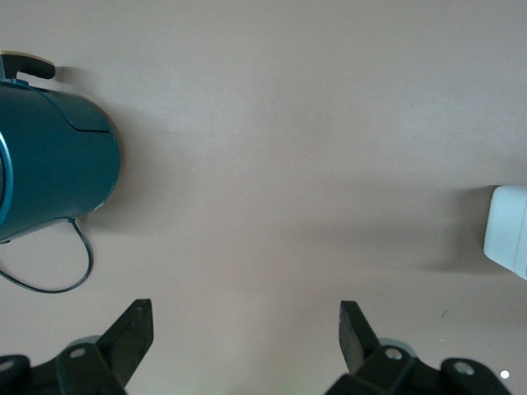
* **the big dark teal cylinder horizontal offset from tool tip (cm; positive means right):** -28
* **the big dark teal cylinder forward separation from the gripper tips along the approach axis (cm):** 28
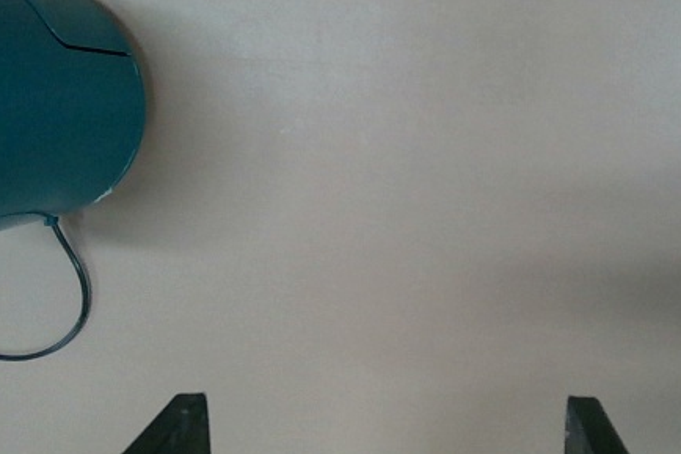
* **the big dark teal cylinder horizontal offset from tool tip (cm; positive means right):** -28
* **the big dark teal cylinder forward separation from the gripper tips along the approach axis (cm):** 29
